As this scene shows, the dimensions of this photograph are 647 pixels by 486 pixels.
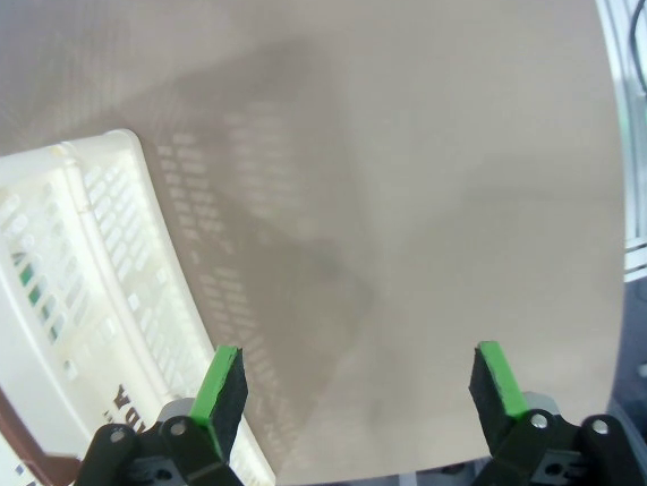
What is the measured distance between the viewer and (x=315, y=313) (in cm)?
32.2

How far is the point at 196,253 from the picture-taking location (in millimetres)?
313

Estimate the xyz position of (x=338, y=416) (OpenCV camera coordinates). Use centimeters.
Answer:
(1.3, 15.9, 35.5)

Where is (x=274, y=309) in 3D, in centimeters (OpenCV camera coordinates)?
(-3.9, 5.3, 32.4)

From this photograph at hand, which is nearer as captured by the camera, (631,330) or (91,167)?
(91,167)

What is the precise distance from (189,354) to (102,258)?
12.1 centimetres

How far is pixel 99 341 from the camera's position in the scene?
0.21 m

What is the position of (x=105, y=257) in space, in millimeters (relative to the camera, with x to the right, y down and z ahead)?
(-130, 9, 223)

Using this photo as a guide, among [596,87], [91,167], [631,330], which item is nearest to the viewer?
[91,167]

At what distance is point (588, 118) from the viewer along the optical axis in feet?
0.83

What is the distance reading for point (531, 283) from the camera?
29.9 centimetres

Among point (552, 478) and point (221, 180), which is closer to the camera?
point (552, 478)

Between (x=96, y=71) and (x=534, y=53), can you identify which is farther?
(x=96, y=71)

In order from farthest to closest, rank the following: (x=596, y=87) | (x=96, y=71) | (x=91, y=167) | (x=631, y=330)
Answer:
1. (x=631, y=330)
2. (x=96, y=71)
3. (x=596, y=87)
4. (x=91, y=167)

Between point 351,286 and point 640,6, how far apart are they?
46.9 centimetres

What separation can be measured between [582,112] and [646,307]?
148.6cm

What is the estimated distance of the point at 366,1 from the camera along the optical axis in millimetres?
245

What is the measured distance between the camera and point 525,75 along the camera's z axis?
250 millimetres

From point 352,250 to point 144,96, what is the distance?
0.645 ft

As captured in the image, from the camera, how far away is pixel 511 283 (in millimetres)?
301

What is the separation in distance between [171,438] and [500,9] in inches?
11.96

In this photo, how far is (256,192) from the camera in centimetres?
29.4

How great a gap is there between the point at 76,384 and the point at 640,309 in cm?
172.7
